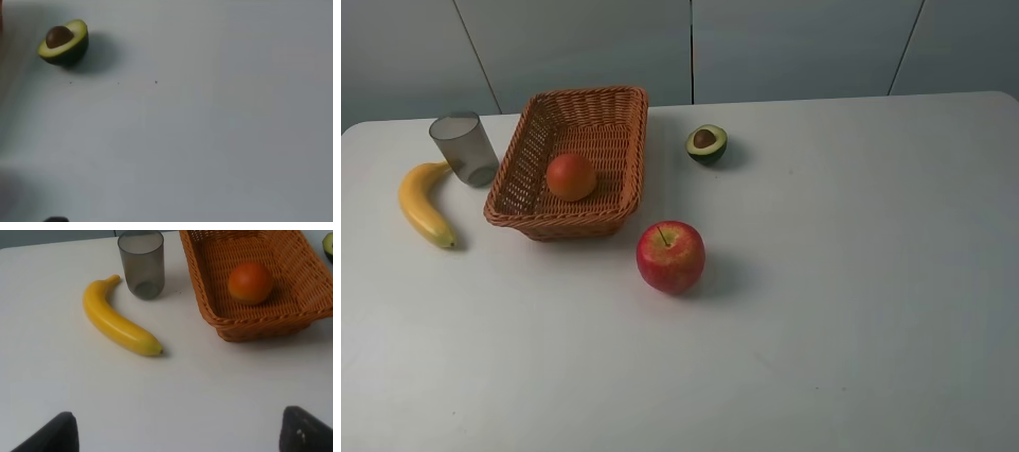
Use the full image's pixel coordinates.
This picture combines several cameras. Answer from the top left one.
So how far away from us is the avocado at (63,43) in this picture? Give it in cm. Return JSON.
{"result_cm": 54.7}
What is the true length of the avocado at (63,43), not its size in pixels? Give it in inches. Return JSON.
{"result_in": 2.8}
